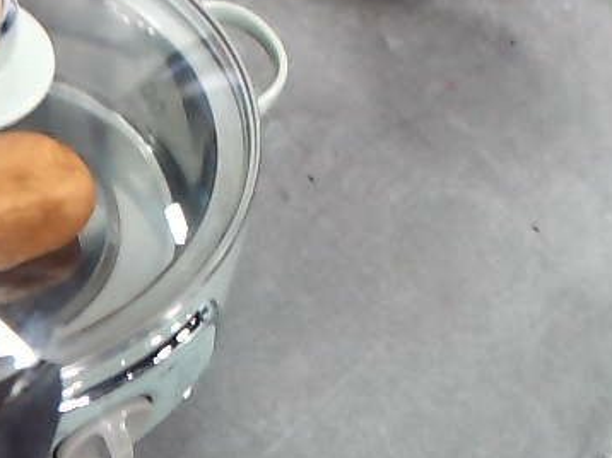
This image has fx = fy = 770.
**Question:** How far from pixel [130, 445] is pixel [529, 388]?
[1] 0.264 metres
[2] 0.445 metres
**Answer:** [1]

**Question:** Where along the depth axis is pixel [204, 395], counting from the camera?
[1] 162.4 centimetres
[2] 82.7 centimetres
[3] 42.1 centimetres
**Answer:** [3]

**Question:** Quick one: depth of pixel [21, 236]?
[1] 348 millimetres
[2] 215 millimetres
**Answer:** [1]

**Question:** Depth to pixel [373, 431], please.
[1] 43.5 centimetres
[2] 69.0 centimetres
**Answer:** [1]

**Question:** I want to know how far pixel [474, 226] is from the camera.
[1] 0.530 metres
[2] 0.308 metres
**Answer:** [1]

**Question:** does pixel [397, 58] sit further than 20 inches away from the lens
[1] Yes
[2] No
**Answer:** [1]

